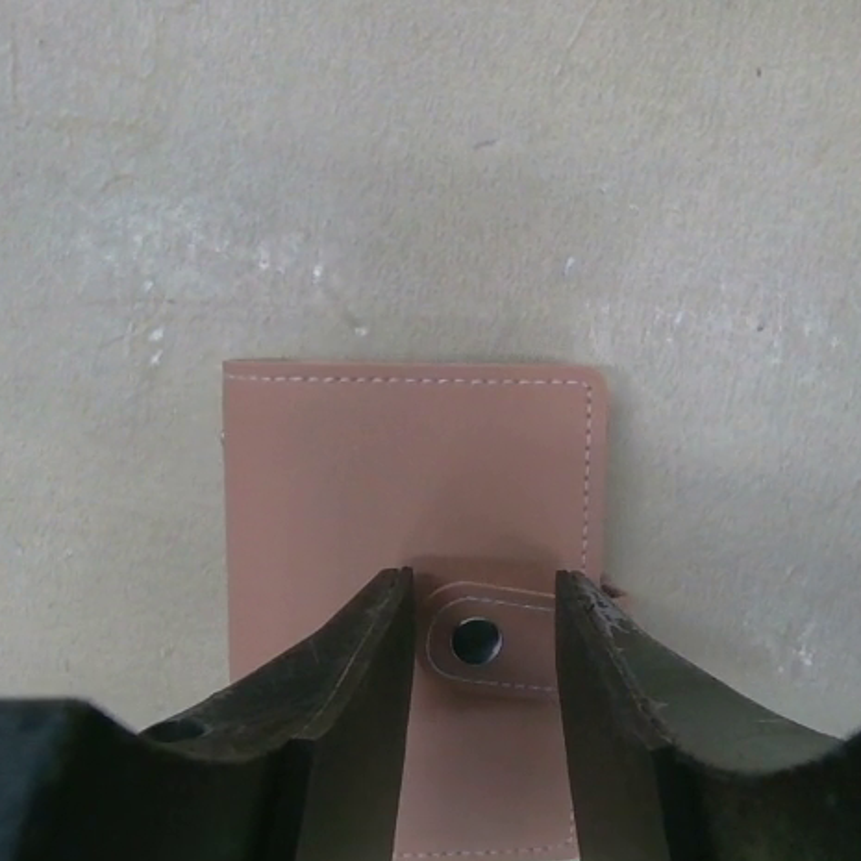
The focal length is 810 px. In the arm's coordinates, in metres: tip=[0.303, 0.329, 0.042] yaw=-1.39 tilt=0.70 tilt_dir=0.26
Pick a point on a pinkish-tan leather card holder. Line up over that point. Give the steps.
Pinkish-tan leather card holder: at (424, 467)
Where the gripper would land: (488, 588)
Error right in the image ≈ -0.013 m
Error up in the image ≈ 0.024 m
Image right, in the arm's axes = (cos(yaw), sin(yaw)) = (cos(-1.39), sin(-1.39)) = (0.180, -0.984)
Image up, in the arm's axes = (-sin(yaw), cos(yaw)) = (0.984, 0.180)
Move = error right × image right + error up × image up = -0.013 × (0.180, -0.984) + 0.024 × (0.984, 0.180) = (0.021, 0.017) m
New position = tip + move = (0.303, 0.329) + (0.021, 0.017) = (0.324, 0.346) m
Length of the move = √(0.021² + 0.017²) = 0.027 m
Already lined up (within 0.02 m)? 0.027 ≥ 0.02, so no
